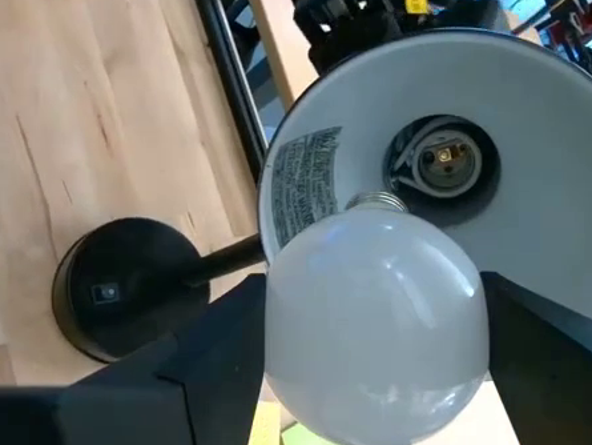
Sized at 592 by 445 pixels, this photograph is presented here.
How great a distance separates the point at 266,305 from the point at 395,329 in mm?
29

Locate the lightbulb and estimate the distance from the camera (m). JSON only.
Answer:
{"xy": [374, 332], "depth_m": 0.090}

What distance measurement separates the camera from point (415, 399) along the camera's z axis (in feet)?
0.29

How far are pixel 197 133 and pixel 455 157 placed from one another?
357 millimetres

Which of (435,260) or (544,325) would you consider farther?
(435,260)

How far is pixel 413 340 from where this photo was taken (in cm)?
8.9

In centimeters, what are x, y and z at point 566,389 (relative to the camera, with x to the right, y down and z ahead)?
(4.4, 2.7, 6.6)

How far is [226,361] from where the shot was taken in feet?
0.24

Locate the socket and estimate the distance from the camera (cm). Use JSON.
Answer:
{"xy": [444, 160], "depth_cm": 20.6}

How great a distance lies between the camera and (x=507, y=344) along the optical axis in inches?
3.30

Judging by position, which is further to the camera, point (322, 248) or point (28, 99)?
point (28, 99)

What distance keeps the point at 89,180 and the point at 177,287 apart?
0.12m

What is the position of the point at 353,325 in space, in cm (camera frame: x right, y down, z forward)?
(1.2, 2.2, 9.1)

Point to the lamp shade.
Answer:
(460, 217)

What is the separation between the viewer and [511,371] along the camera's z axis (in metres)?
0.08

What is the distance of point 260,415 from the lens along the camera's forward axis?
433mm

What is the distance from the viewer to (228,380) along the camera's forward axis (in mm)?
75

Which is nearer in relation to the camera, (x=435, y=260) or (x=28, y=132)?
(x=435, y=260)

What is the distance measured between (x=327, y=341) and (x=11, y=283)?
0.33m

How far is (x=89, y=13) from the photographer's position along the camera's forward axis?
0.46 meters
